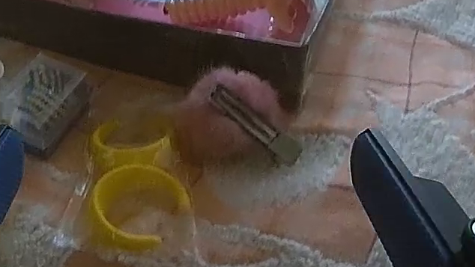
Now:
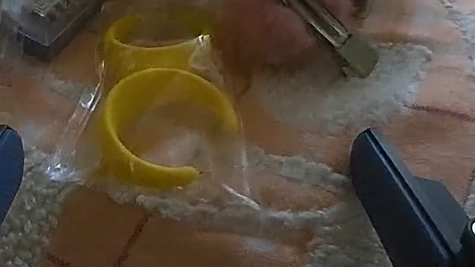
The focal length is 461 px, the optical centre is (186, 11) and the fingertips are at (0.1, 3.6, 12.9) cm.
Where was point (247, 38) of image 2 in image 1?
[197, 141]
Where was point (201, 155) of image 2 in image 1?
[162, 226]
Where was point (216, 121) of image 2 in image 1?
[174, 203]
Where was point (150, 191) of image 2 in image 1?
[128, 253]
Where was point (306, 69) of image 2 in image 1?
[246, 159]
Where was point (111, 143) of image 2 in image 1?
[98, 220]
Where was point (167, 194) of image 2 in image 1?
[139, 254]
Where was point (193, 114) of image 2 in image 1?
[157, 198]
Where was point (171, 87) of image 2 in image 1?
[141, 178]
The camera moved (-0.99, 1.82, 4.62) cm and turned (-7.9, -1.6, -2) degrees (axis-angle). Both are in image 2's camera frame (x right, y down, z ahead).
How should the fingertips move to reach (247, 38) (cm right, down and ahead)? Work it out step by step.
In image 1: (197, 141)
Lens distortion: small
Corrected for the turn = (197, 141) rotated by (7.9, 1.6, 2) degrees = (206, 75)
Shift in x = 206 - 247 = -41 px
Pixels from centre = 206 - 186 = 20 px
Depth = (focal length * move right - pixels from centre * move ahead) / shift = (461 * (-0.99) - 20 * 4.62) / (-41) = (-456.39 - 92.4) / (-41) = -548.79 / (-41) = 13.4 cm
Right of the camera = (x - centre x) * depth / focal length = (247 - 186) * 13.4 / 461 = 1.8 cm
Down from the camera = (y - centre y) * depth / focal length = (38 - 11) * 13.4 / 461 = 0.8 cm
From the fingertips = (right, down, depth) - fingertips = (1.8, 0.8, 13.4) - (0.1, 3.6, 12.9) = (1.7, -2.8, 0.5) cm
Would the fingertips close on that exact spot? no
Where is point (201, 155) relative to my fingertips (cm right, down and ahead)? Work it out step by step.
In image 1: (162, 226)
Lens distortion: too large to triangulate
Estimated depth: about 12.1 cm
Right of the camera = (x - centre x) * depth / focal length = (201 - 186) * 12.1 / 461 = 0.4 cm
Down from the camera = (y - centre y) * depth / focal length = (155 - 11) * 12.1 / 461 = 3.8 cm
From the fingertips = (right, down, depth) - fingertips = (0.4, 3.8, 12.1) - (0.1, 3.6, 12.9) = (0.3, 0.2, -0.8) cm
Would the fingertips close on that exact spot? yes
